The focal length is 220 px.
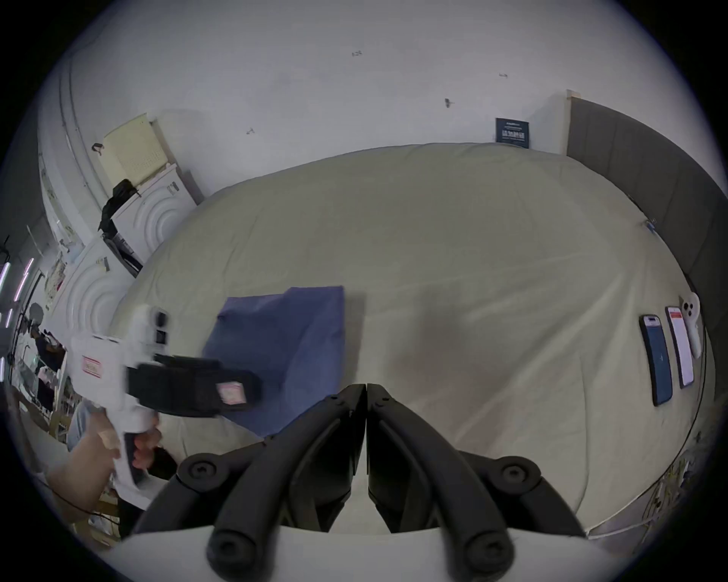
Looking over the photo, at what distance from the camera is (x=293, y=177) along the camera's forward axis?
765 millimetres

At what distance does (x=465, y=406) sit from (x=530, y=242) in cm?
28.6

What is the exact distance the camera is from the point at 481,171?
47.5 centimetres

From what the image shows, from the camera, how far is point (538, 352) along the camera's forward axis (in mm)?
188

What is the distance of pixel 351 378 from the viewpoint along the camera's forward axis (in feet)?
0.74

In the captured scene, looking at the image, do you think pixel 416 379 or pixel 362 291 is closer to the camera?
pixel 416 379

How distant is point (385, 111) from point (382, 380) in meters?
1.02

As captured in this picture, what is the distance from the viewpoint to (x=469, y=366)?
205 mm

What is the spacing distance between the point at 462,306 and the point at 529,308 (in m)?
0.09

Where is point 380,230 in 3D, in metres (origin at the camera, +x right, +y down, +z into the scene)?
(0.030, -0.110, 0.378)

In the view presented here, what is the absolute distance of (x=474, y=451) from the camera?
0.15m

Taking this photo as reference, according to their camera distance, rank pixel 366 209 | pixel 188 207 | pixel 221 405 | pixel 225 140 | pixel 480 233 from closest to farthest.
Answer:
pixel 221 405
pixel 480 233
pixel 366 209
pixel 225 140
pixel 188 207

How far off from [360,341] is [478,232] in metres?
0.26

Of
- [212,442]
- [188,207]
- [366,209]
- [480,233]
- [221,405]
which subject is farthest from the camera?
[188,207]

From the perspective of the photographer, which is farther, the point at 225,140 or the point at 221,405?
the point at 225,140

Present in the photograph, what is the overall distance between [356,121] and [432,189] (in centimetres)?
65.3

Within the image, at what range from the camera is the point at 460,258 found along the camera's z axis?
0.973 ft

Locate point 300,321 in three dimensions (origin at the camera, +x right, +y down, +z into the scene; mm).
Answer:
(-78, 37, 257)

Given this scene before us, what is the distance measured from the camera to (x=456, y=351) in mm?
219

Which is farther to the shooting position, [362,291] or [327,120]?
[327,120]

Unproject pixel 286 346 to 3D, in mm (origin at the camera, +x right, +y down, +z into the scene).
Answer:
(-93, 67, 243)

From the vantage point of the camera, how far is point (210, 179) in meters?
1.07

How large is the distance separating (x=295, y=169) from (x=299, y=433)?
1.06m
